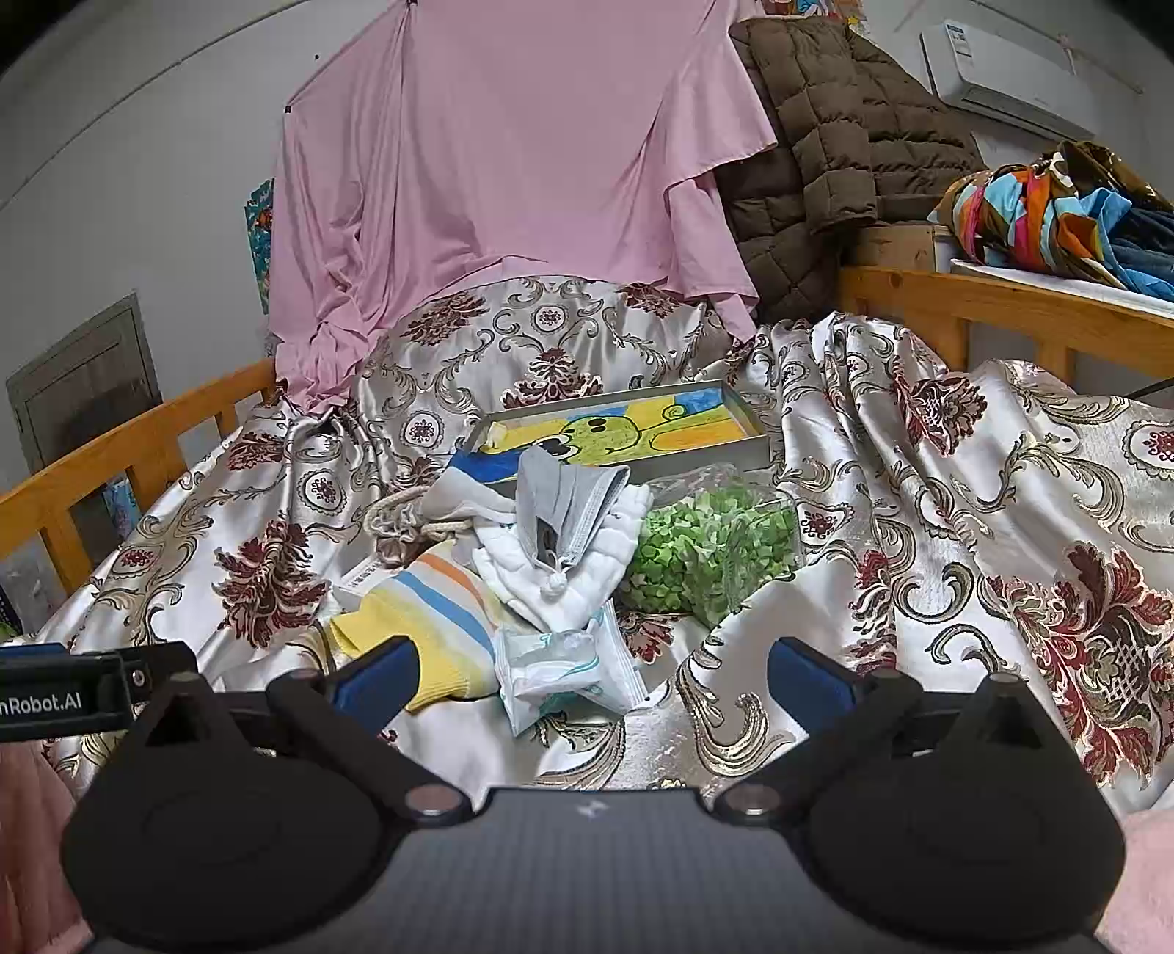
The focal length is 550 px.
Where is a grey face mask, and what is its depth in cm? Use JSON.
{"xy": [566, 492], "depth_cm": 37.1}
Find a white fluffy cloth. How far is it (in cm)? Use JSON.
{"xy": [580, 558], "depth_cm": 36.2}
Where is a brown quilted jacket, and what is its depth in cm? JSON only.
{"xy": [830, 147], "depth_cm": 67.4}
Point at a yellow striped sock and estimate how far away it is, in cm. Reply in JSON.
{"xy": [434, 624], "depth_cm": 31.8}
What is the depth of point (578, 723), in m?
0.297
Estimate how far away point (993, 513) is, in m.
0.342
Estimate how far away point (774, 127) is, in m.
0.771
